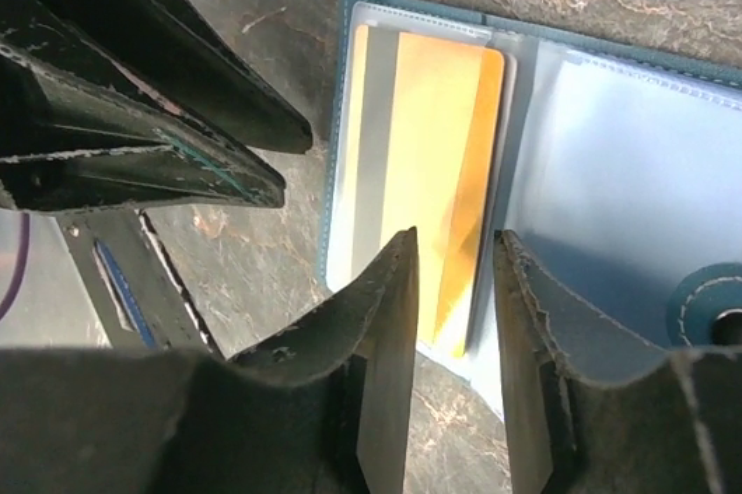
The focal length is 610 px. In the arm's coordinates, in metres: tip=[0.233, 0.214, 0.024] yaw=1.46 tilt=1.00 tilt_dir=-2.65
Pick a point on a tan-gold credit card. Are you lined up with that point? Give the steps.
Tan-gold credit card: at (426, 80)
Going straight down, the gripper lands at: (487, 234)
Error right in the picture ~ -0.021 m
Error up in the picture ~ 0.040 m
Picture right, in the arm's axes = (cos(yaw), sin(yaw)) = (cos(1.46), sin(1.46)) = (0.111, 0.994)
Picture up, in the arm's axes = (-sin(yaw), cos(yaw)) = (-0.994, 0.111)
Move = error right * picture right + error up * picture up = -0.021 * (0.111, 0.994) + 0.040 * (-0.994, 0.111) = (-0.042, -0.016) m
Target = tip + move = (0.233, 0.214) + (-0.042, -0.016) = (0.191, 0.198) m
Distance to move = sqrt((-0.042)**2 + (-0.016)**2) = 0.045 m
Lined up (within 0.02 m)? 0.045 >= 0.02, so no
